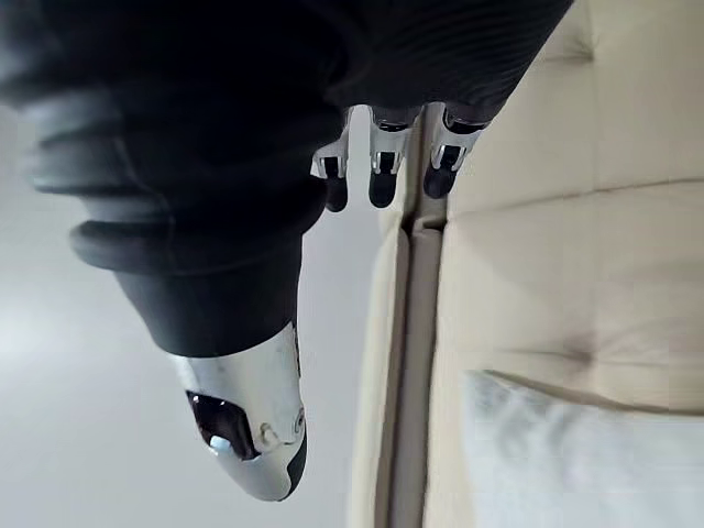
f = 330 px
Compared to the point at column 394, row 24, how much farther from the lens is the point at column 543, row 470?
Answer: 262 millimetres.
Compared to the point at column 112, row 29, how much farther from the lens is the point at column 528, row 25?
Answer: 25 millimetres.
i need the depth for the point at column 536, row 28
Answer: 62 millimetres.
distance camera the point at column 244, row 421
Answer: 70 millimetres.
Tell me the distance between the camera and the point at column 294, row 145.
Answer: 52 millimetres.
